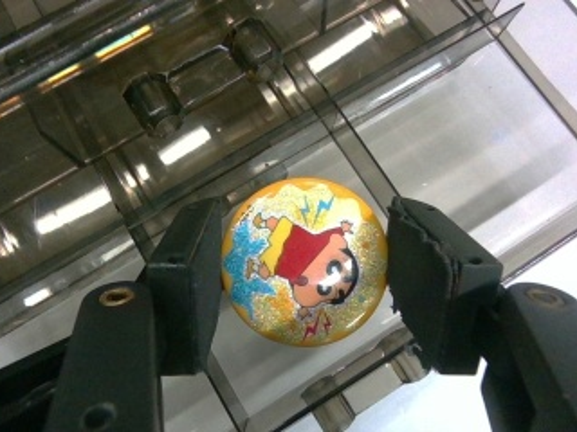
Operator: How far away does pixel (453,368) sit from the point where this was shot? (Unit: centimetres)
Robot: Around 7.4 cm.
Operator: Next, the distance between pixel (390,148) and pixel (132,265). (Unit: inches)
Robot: Best guess: 4.7 in.
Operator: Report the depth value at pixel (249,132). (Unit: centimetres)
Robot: About 17.0 cm from the camera.
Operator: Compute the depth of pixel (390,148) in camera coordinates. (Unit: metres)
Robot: Estimated at 0.173 m.
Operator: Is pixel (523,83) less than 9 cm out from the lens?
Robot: no
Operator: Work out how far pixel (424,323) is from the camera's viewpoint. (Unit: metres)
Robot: Close to 0.078 m.
